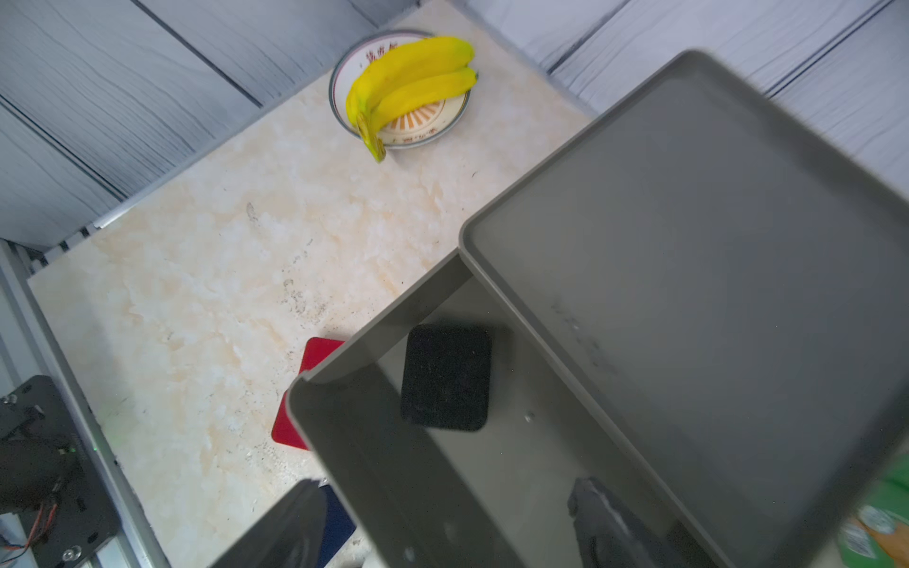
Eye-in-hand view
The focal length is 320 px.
Distance from the claw tips to the plate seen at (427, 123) is estimated at 0.437 metres.
